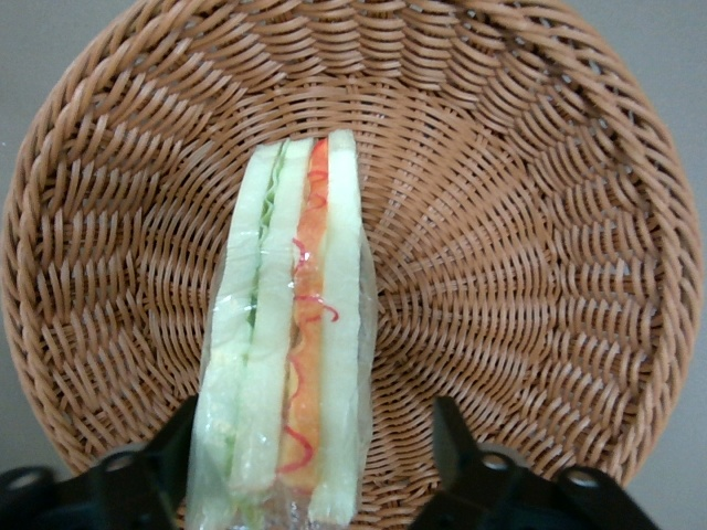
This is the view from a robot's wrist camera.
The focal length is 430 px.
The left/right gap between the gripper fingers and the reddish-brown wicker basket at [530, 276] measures 9.9 cm to the right.
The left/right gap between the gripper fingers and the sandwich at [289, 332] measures 0.9 cm to the left.
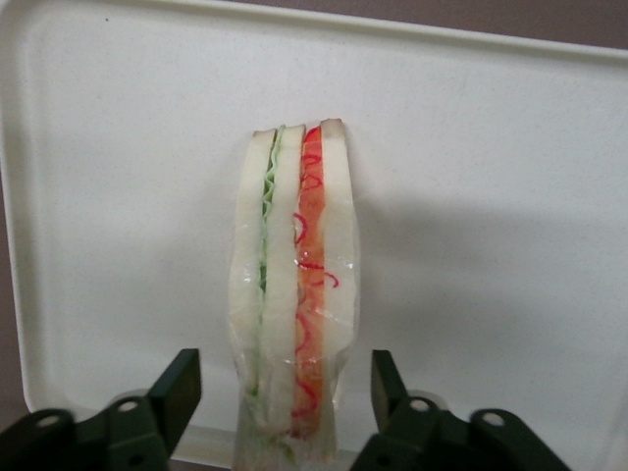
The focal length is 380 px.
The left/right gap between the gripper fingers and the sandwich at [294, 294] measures 0.4 cm to the right.
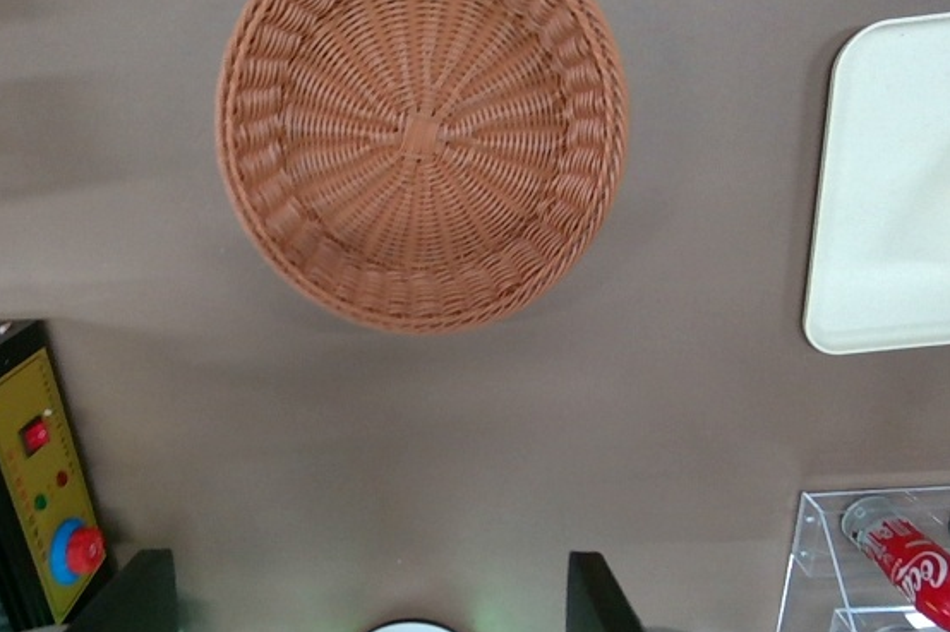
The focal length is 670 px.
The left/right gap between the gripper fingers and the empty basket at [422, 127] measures 1.1 cm to the right.
